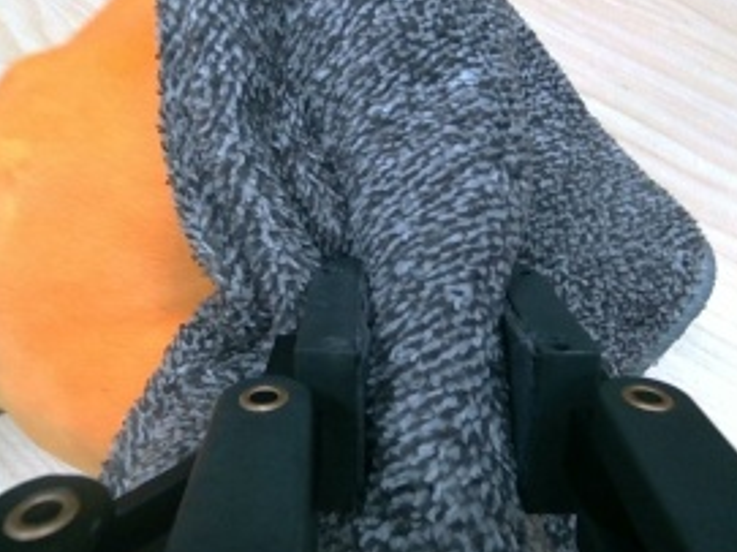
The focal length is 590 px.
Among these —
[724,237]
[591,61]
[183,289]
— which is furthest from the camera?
[591,61]

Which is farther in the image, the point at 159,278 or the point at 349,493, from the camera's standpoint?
the point at 159,278

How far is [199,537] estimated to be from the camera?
50 mm

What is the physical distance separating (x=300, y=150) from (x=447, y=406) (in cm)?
5.1

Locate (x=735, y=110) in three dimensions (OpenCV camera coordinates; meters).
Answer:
(0.148, -0.067, 0.235)

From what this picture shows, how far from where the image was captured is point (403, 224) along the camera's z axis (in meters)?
0.092

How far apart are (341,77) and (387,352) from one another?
0.050 meters

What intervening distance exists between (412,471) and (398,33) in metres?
0.073

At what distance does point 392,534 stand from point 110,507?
3.4 centimetres

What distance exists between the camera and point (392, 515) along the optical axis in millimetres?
76

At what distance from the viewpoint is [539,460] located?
0.246ft

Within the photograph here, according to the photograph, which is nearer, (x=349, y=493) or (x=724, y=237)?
(x=349, y=493)

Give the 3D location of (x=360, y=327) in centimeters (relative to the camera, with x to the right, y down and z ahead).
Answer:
(-0.1, 0.7, 7.9)

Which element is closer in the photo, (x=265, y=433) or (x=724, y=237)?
(x=265, y=433)

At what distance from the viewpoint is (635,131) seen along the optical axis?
0.757 feet

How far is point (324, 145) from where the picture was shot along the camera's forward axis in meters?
0.103

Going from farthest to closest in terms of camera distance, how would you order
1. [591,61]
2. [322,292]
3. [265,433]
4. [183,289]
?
[591,61] > [183,289] > [322,292] > [265,433]

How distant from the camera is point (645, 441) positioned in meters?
0.061

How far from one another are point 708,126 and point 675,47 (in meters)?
0.044

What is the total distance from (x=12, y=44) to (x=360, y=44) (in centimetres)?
22.4

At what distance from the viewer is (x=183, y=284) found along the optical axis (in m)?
0.127

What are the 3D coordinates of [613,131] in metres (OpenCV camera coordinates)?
(0.096, -0.057, 0.230)

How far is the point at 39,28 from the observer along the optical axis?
259 millimetres
